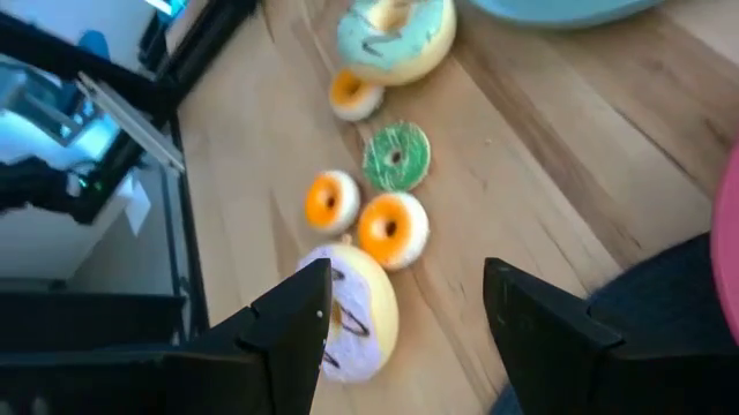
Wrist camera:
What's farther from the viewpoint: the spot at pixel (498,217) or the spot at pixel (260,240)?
spot at pixel (260,240)

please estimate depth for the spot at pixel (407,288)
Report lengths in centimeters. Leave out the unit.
23.9

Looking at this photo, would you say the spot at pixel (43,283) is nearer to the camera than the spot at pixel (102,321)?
no

